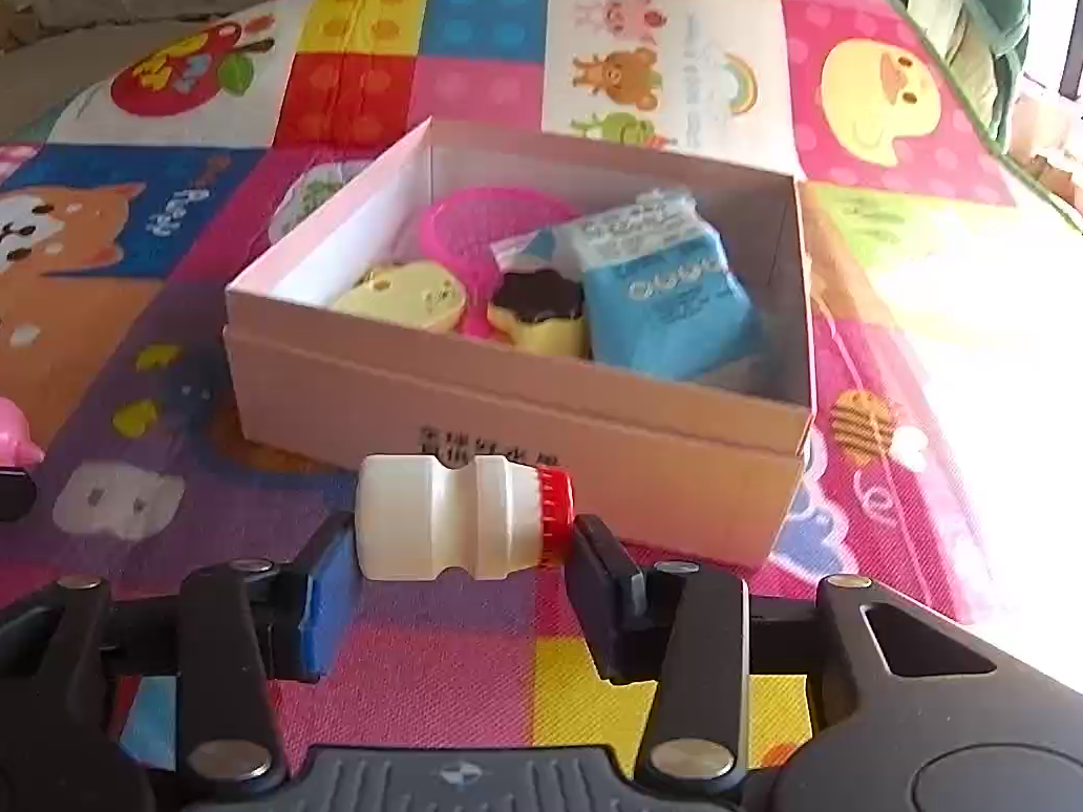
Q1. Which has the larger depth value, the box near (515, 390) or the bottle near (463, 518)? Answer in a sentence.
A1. Of the box near (515, 390) and the bottle near (463, 518), the one sitting further away is the box.

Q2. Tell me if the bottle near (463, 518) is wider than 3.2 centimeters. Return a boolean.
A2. false

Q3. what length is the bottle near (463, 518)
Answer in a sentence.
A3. A ruler laid along the bottle near (463, 518) would read about 1.3 inches.

